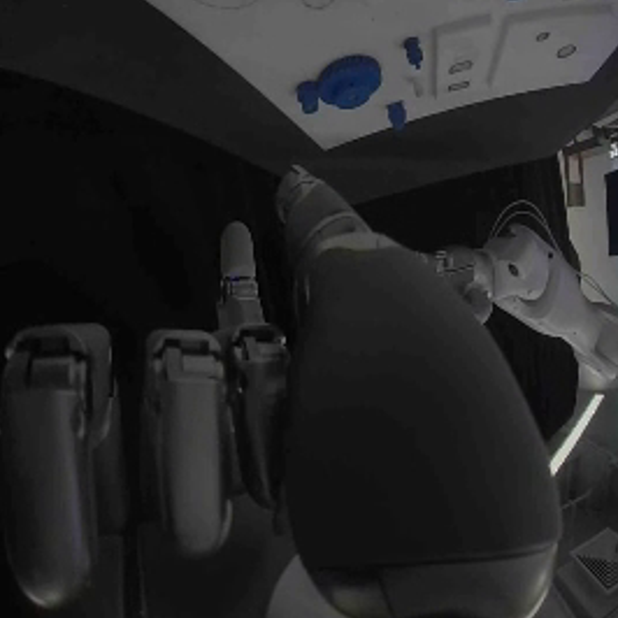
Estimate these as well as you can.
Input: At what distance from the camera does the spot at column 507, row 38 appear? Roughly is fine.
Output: It's roughly 8 inches from the lens.
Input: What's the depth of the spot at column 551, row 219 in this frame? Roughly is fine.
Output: Somewhere near 54 inches.
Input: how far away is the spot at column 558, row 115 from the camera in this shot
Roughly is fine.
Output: Roughly 15 inches from the viewpoint.
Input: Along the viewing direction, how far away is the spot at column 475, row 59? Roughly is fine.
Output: Close to 10 inches.
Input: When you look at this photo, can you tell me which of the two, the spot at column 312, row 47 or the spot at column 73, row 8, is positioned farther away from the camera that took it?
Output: the spot at column 312, row 47
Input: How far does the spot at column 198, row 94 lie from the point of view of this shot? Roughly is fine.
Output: The spot at column 198, row 94 sits about 10 inches away.
